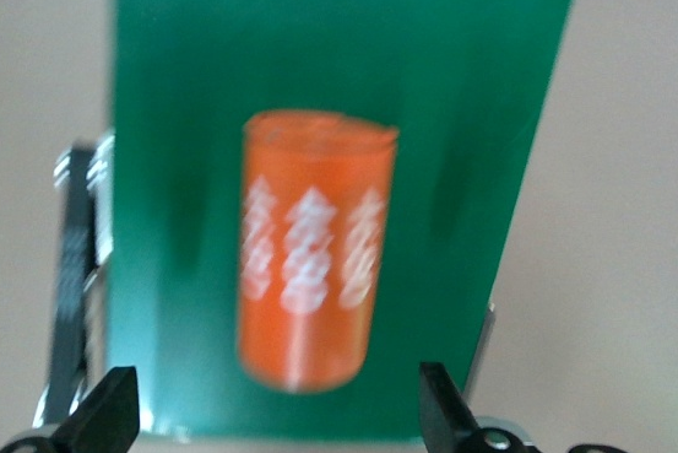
Query: Operator question: is the orange cylinder located at (316, 171) on the right of the gripper? Write 1 for yes and 0 for no.
Result: 1
Query: Using the camera on my hand, how far up or down is the orange cylinder located at (316, 171) from where I point, in inches?
Result: 2.8 up
Query: distance from camera to the orange cylinder located at (316, 171), in inches?
Result: 5.3
